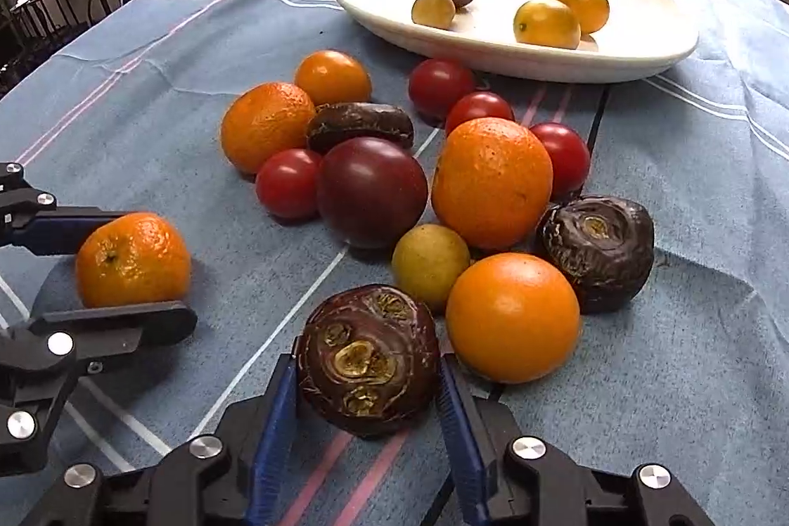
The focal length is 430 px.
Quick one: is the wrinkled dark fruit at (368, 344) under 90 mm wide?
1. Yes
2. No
1

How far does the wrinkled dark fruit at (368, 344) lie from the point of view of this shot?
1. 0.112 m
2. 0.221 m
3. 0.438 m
1

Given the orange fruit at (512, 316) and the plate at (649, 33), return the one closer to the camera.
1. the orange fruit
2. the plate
1

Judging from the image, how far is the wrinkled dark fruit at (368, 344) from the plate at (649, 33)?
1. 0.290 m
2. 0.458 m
1

